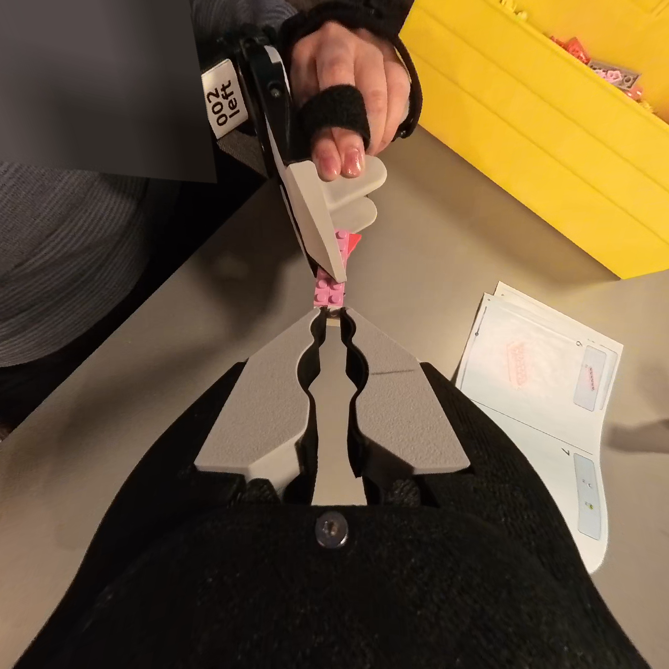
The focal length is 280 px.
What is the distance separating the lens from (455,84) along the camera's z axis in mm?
218

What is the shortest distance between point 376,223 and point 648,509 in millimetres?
321

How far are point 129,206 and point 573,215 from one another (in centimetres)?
37.8

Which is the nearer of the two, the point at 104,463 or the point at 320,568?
the point at 320,568

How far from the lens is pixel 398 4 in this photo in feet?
4.38

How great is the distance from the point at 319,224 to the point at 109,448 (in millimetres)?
211

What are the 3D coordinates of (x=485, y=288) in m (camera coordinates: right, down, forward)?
(0.133, -0.040, 0.248)

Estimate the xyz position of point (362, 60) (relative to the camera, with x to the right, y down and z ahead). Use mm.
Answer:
(16, -156, 160)

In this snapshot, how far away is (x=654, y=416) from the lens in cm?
24.0

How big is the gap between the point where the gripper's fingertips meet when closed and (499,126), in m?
0.21

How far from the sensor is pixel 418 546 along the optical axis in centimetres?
4.8

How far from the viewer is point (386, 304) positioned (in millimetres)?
237

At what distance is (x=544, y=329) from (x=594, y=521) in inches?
5.67

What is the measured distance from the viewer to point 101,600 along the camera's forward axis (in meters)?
0.04

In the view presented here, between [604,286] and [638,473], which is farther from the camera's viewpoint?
[604,286]

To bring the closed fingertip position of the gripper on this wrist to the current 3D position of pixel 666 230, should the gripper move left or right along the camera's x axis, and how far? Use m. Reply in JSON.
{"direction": "right", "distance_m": 0.241}

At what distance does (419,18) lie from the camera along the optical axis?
19.8cm

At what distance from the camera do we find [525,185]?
0.25m

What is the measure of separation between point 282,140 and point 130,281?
0.21 meters

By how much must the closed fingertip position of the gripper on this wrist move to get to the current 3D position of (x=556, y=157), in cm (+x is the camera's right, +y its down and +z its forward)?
(16.9, -12.1, 6.0)

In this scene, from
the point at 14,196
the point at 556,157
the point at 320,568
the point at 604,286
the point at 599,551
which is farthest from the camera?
the point at 604,286

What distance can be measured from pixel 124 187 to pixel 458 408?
11.53 inches

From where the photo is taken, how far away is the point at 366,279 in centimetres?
23.9

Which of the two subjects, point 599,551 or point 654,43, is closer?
point 599,551

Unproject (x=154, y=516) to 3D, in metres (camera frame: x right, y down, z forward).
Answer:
(-0.036, 0.036, 0.056)

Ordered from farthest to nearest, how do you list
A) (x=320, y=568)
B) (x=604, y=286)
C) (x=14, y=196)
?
(x=604, y=286) → (x=14, y=196) → (x=320, y=568)

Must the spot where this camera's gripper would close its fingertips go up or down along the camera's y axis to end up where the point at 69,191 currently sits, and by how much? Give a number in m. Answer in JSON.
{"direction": "up", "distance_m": 0.084}
